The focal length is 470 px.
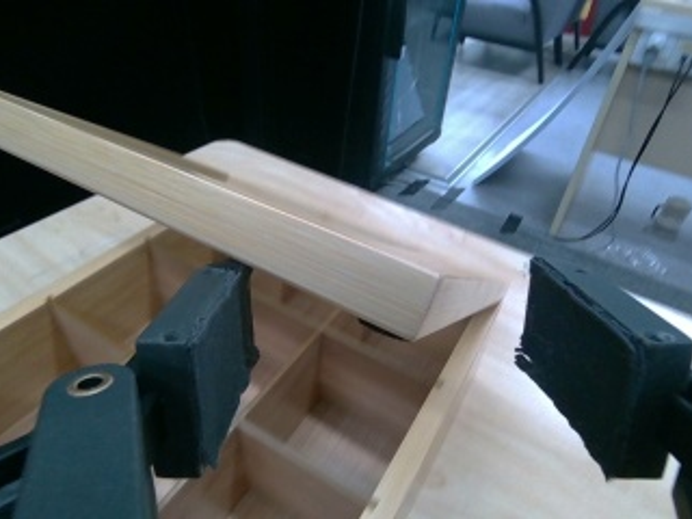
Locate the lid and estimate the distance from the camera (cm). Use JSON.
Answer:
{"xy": [251, 232], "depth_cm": 8.0}

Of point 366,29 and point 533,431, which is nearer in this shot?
point 533,431

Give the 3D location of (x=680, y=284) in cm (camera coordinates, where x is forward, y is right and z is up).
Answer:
(146.7, 105.9, -7.9)

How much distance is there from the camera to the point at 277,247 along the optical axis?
0.08m

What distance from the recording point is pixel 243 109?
1.41 meters

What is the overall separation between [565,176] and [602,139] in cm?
60.6

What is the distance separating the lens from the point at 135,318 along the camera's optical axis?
322 millimetres

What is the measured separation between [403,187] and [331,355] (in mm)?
1609

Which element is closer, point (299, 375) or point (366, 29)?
point (299, 375)

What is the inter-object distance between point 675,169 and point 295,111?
112.0 cm

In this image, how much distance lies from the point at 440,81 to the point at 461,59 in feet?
4.88

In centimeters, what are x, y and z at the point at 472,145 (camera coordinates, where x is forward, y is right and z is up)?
(214.2, 57.9, 52.0)

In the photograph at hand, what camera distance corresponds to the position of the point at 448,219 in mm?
1667

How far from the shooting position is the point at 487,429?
0.985ft

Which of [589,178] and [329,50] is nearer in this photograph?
[329,50]

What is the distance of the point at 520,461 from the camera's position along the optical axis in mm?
284

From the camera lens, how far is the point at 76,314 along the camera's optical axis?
0.919 ft

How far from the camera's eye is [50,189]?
111.3 centimetres
